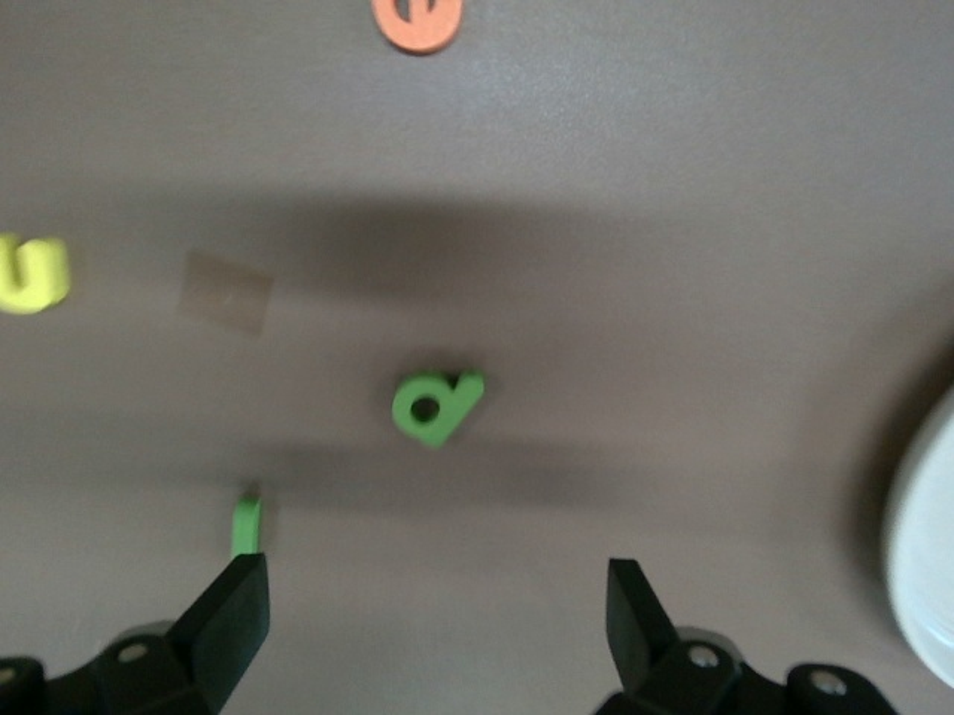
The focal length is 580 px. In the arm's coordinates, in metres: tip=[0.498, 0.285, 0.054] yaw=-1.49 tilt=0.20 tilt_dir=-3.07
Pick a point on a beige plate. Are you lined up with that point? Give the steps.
Beige plate: pixel (927, 553)
Going straight down, the gripper lands at: (450, 464)
Gap right in the image ≈ 0.190 m
Gap up in the image ≈ -0.039 m
Image right, in the arm's axes = (cos(yaw), sin(yaw)) = (cos(-1.49), sin(-1.49)) = (0.081, -0.997)
Image up, in the arm's axes = (-sin(yaw), cos(yaw)) = (0.997, 0.081)
Move = gap right × image right + gap up × image up = 0.190 × (0.081, -0.997) + (-0.039) × (0.997, 0.081) = (-0.023, -0.193) m
Target = tip + move = (0.498, 0.285) + (-0.023, -0.193) = (0.475, 0.092) m
Length of the move = √((-0.023)² + (-0.193)²) = 0.194 m
Lined up (within 0.02 m)? 0.194 ≥ 0.02, so no
